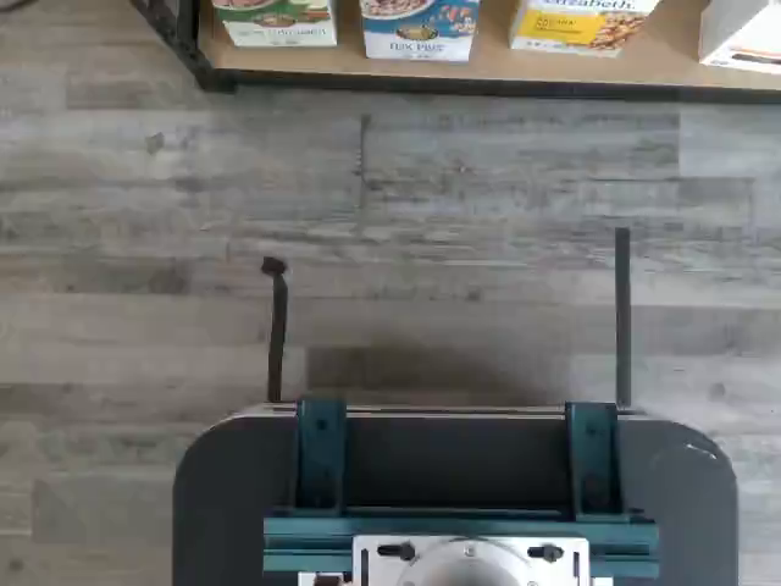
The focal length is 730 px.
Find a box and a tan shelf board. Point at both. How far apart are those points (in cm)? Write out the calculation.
Box: at (403, 29), depth ≈ 82.5 cm
Tan shelf board: at (660, 57), depth ≈ 90.8 cm
Difference in the image plane ≈ 31.6 cm
Depth difference = 90.8 − 82.5 = 8.3 cm
Total distance = √(difference in the image plane² + depth difference²) = √(31.6² + 8.3²) = 32.7 cm
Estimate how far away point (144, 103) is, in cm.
99.9
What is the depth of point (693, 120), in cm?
98.3
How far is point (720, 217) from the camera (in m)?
0.980
